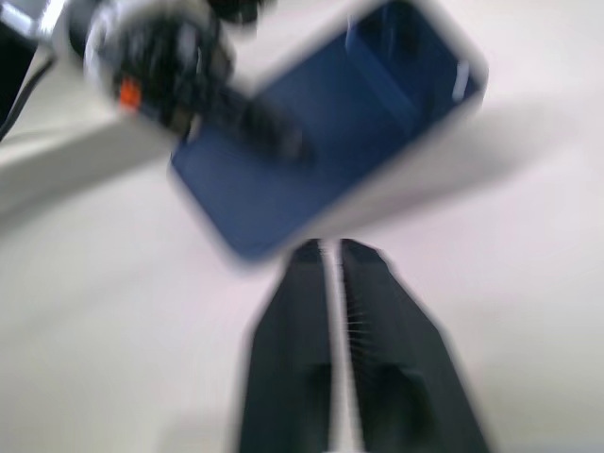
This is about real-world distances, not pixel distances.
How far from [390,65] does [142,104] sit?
13.0cm

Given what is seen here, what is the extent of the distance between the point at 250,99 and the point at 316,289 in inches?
5.73

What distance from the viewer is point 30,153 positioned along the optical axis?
319mm

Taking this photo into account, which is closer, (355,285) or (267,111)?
(355,285)

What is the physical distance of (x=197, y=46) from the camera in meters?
0.189

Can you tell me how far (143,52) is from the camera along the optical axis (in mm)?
185

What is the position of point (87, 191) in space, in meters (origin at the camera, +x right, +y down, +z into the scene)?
(-0.157, -0.026, 0.276)

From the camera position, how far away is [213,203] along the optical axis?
0.206m

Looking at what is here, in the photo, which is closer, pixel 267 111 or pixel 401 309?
pixel 401 309

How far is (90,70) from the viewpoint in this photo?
19.4 cm

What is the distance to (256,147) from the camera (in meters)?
0.199

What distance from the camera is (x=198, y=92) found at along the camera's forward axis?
19.1 cm

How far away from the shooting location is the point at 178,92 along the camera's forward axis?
19.2 cm

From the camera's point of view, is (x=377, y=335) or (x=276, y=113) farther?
(x=276, y=113)

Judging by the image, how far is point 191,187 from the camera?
0.212 metres

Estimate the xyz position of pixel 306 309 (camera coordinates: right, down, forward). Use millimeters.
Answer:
(2, 15, 68)

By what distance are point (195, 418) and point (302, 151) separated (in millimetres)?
131

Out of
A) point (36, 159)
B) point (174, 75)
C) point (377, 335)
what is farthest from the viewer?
point (36, 159)

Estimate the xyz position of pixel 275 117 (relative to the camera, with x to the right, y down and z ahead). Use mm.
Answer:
(-11, -56, 192)

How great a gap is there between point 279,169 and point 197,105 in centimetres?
5.4

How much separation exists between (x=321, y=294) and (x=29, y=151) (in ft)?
1.158

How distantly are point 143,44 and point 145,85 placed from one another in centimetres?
1.9

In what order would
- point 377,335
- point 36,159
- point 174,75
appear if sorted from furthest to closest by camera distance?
1. point 36,159
2. point 174,75
3. point 377,335
